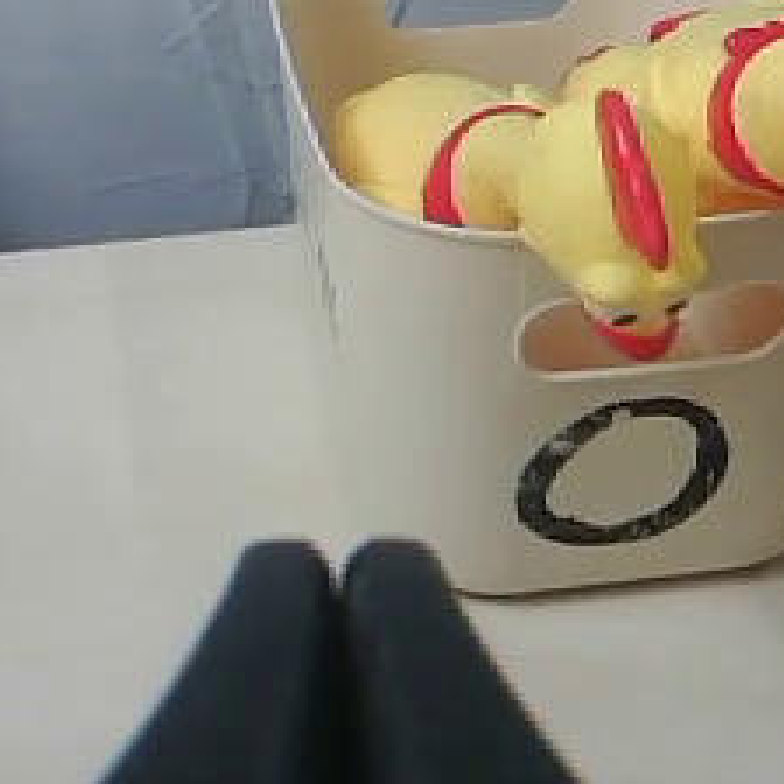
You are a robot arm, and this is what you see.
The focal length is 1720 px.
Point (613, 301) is 0.188 m above the tabletop.
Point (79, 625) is 0.000 m above the tabletop.
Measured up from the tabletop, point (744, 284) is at 0.123 m.
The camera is 0.388 m above the tabletop.
